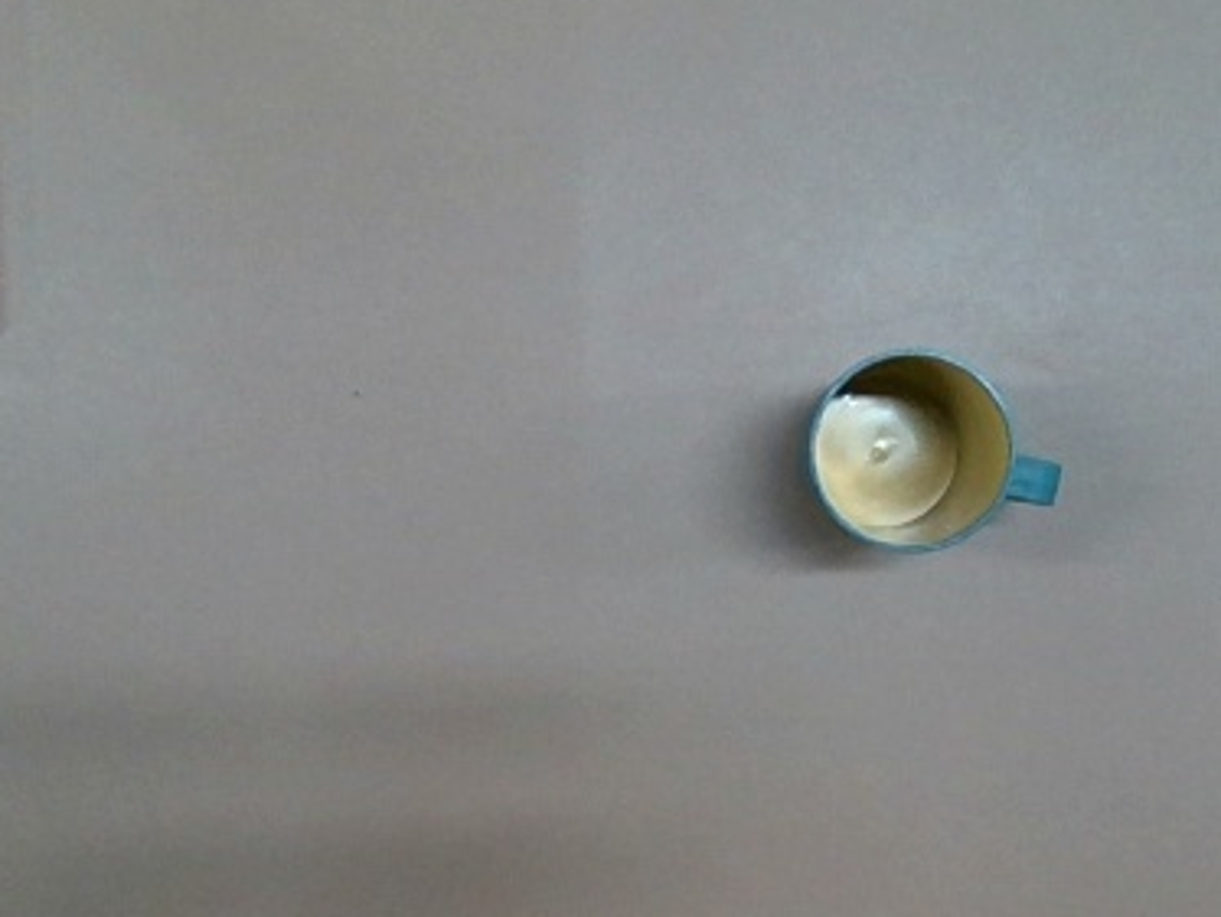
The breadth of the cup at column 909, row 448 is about 0.093 m.
